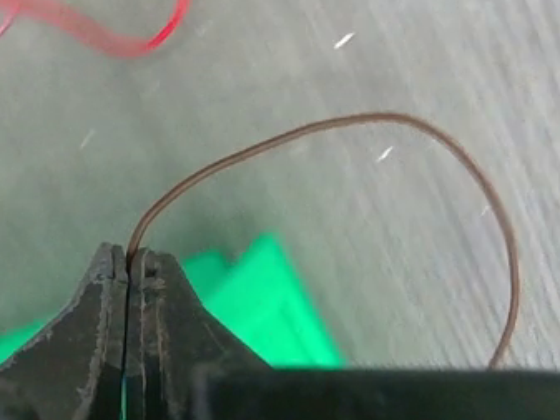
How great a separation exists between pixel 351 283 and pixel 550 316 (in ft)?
0.193

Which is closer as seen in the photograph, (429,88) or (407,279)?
(429,88)

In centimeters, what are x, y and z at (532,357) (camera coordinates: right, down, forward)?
(7.6, 4.5, 23.9)

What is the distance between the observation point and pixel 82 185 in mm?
215

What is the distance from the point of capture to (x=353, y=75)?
0.197m

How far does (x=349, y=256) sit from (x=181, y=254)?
51 millimetres

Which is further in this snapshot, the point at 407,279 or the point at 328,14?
the point at 407,279

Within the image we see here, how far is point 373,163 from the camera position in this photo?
0.209m

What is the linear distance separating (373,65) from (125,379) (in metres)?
0.135

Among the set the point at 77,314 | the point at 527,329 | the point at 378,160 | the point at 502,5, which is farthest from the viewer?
the point at 527,329

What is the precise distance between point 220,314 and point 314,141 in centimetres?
5.8

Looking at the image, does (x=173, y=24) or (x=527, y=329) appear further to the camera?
(x=527, y=329)

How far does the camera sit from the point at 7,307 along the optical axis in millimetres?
239

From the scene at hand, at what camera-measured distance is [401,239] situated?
221 mm

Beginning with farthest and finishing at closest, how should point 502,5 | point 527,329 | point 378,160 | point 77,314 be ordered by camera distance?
point 527,329 → point 378,160 → point 502,5 → point 77,314

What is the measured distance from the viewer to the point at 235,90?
20.0 cm

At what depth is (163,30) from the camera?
19.2 cm

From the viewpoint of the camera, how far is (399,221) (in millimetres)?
218

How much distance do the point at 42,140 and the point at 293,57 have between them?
79 mm

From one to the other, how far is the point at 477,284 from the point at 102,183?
116 mm

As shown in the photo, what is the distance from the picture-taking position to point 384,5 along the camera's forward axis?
18.8 centimetres

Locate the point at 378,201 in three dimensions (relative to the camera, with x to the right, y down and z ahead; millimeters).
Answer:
(27, -3, 215)

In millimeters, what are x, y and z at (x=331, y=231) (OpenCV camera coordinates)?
(14, 6, 220)
